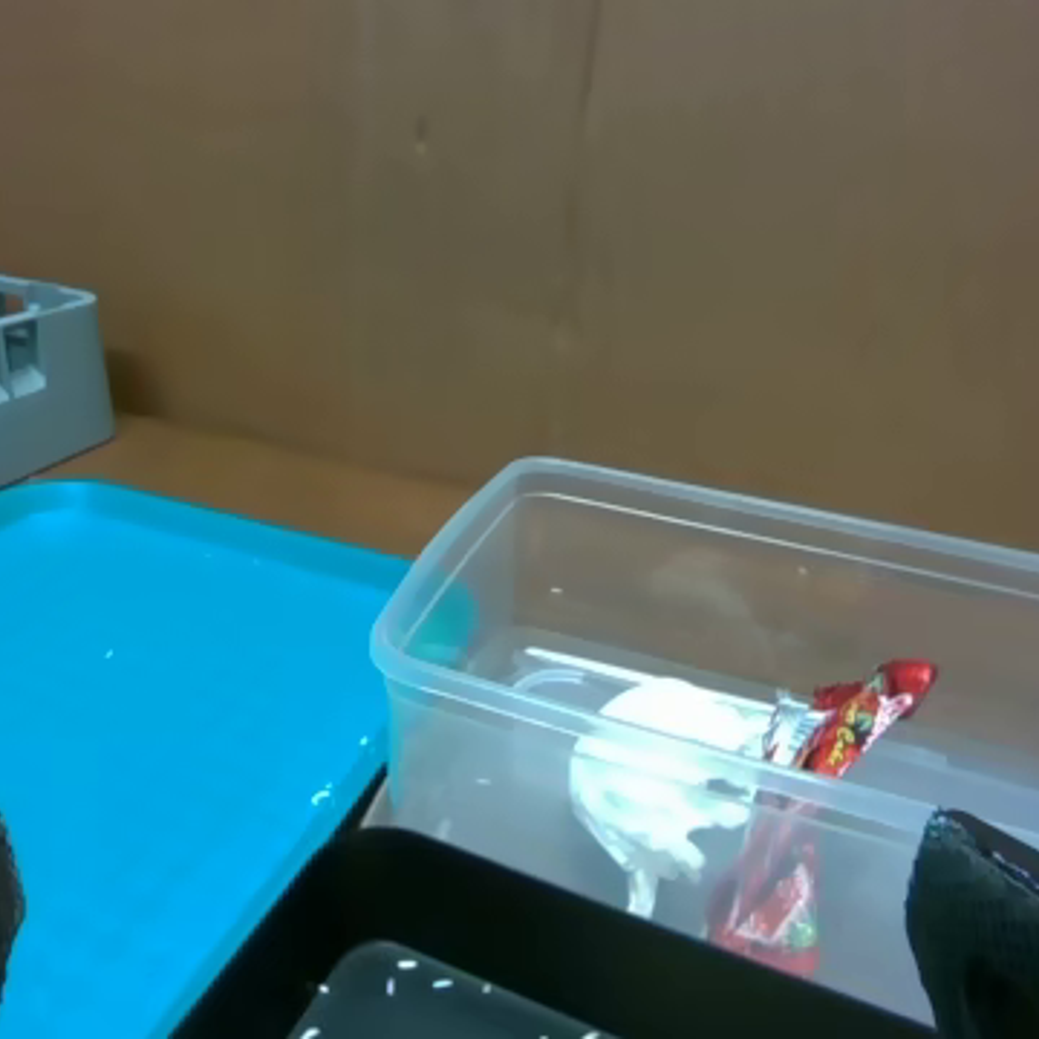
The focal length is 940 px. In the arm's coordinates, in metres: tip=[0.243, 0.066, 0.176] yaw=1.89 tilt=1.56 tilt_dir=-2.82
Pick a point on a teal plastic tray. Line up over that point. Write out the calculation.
Teal plastic tray: pixel (79, 662)
Where the gripper would land: below the picture
Offset right in the picture ≈ -0.162 m
Offset up in the picture ≈ 0.291 m
Picture right, in the arm's axes = (cos(yaw), sin(yaw)) = (cos(1.89), sin(1.89)) = (-0.314, 0.949)
Picture up, in the arm's axes = (-sin(yaw), cos(yaw)) = (-0.949, -0.314)
Move = offset right × picture right + offset up × picture up = -0.162 × (-0.314, 0.949) + 0.291 × (-0.949, -0.314) = (-0.225, -0.245) m
New position = tip + move = (0.243, 0.066) + (-0.225, -0.245) = (0.018, -0.179) m
Length of the move = √((-0.225)² + (-0.245)²) = 0.333 m
Lined up before the move (within 0.02 m)? 0.333 ≥ 0.02, so no
